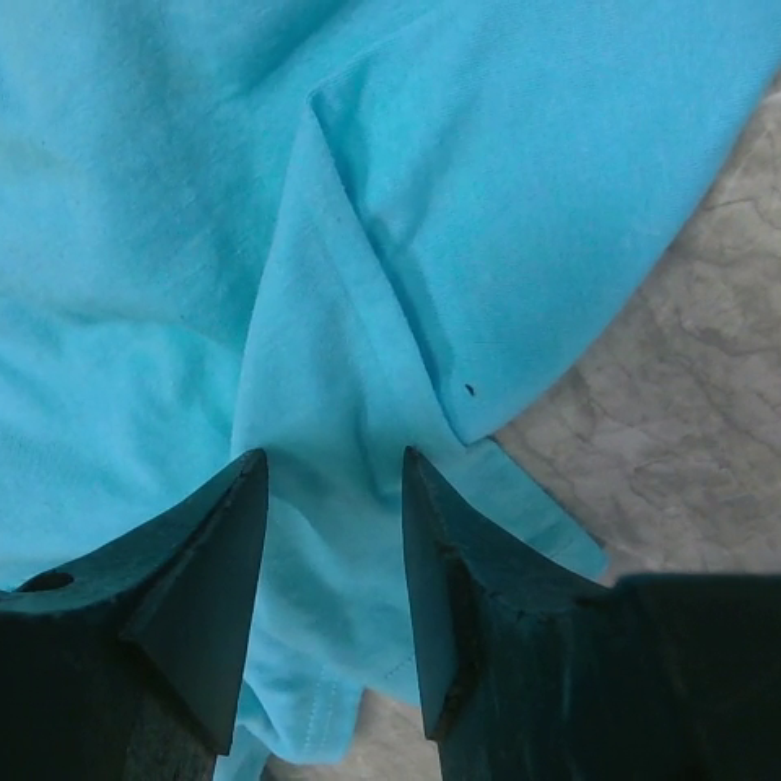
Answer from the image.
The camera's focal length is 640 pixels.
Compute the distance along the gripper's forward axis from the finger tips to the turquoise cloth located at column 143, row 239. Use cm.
3.3 cm
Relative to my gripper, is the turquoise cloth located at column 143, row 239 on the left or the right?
left
